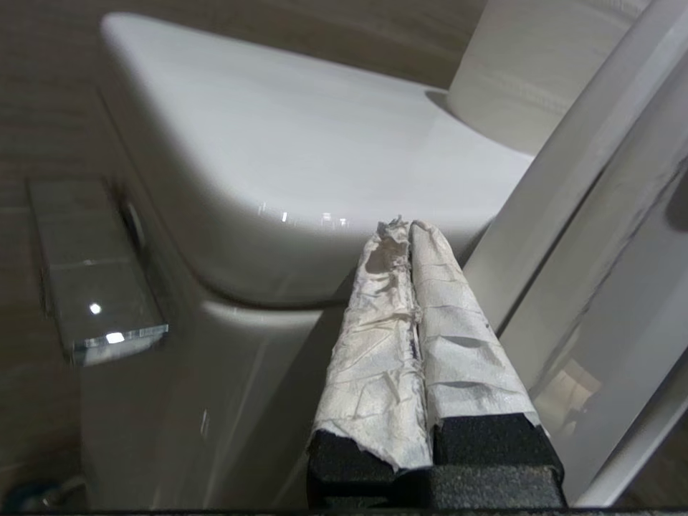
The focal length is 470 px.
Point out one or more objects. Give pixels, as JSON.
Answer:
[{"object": "tank", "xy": [274, 143]}]

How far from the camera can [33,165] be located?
343 millimetres

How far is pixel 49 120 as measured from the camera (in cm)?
33.1

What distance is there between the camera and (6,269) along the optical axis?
379mm

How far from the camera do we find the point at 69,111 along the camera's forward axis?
33.5 cm

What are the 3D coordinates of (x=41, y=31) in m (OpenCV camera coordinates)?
(-0.191, -0.143, 0.299)

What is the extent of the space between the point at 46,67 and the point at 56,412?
1.194ft

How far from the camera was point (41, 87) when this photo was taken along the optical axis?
316mm

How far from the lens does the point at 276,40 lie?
39.3 cm

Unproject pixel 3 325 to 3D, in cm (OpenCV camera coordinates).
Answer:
(-29.5, 5.8, 40.7)

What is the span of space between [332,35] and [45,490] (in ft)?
1.893

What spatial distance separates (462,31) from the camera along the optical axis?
506 millimetres

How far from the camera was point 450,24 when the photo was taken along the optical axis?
1.587 feet
